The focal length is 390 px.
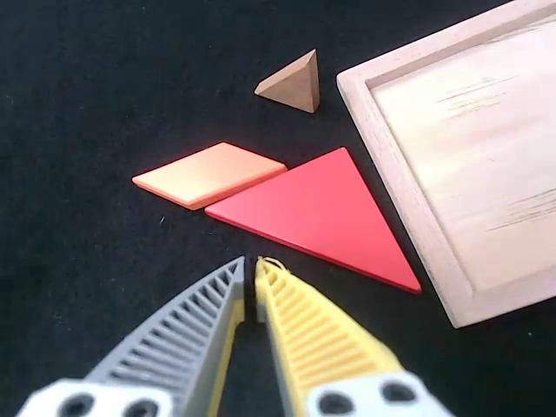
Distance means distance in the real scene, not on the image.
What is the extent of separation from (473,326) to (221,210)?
10.7cm

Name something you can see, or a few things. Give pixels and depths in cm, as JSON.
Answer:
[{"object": "orange parallelogram", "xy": [209, 174], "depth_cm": 18.2}, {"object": "small brown triangle", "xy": [291, 84], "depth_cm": 17.6}, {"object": "red triangle", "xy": [317, 213], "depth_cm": 16.3}]

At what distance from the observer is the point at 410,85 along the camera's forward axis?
0.595 feet

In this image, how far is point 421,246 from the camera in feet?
0.504

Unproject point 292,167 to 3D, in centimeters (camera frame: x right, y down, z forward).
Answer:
(1.1, -1.7, 18.1)

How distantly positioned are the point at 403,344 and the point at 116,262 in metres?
0.128

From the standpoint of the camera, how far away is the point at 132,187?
19.8cm

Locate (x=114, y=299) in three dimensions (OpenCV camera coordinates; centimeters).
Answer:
(-6.9, 4.3, 17.8)

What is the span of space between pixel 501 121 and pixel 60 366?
0.706 feet

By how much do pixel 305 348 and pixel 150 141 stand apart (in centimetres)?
14.8

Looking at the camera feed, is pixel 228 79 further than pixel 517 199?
Yes

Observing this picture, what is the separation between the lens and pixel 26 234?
0.662ft

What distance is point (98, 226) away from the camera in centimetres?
19.4

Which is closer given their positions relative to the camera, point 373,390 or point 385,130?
point 373,390

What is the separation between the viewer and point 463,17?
0.619 feet

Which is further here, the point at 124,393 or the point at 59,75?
the point at 59,75

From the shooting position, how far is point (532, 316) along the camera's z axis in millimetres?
139

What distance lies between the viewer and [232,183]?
178mm
